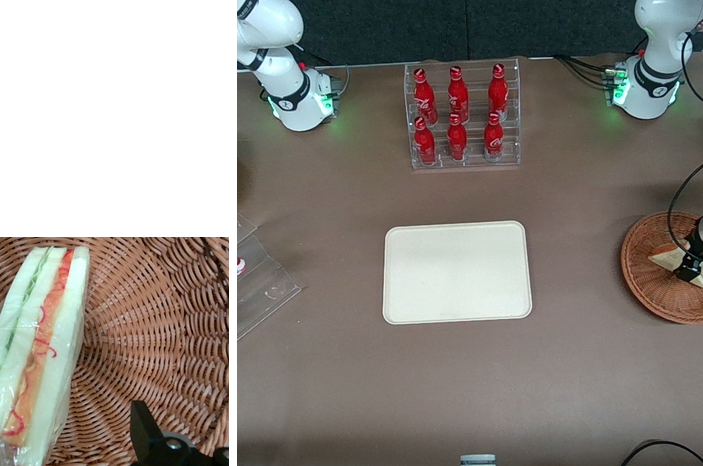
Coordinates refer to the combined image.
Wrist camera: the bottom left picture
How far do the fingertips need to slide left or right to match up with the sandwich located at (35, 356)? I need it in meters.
0.011 meters to the left.

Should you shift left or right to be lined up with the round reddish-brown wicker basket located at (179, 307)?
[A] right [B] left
A

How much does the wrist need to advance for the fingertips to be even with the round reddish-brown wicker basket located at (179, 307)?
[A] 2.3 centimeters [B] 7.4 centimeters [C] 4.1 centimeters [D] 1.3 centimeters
B

